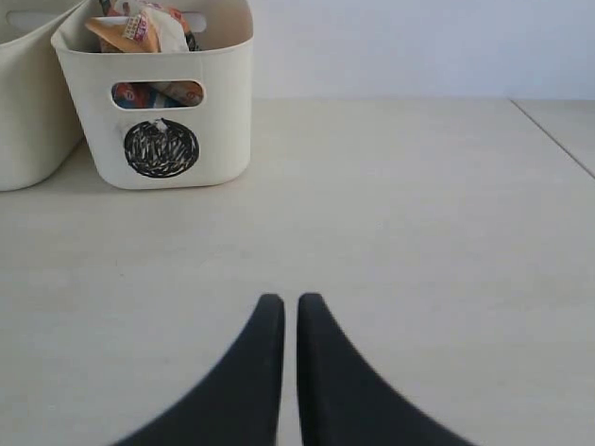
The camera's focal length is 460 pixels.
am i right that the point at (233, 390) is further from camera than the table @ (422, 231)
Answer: No
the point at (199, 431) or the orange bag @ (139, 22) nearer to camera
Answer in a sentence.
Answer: The point at (199, 431) is nearer the lens.
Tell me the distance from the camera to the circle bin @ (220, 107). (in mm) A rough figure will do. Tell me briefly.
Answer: About 425 mm.
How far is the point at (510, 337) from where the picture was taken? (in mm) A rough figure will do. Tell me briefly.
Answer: Roughly 337 mm from the viewpoint.
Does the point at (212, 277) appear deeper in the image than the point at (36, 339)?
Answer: Yes
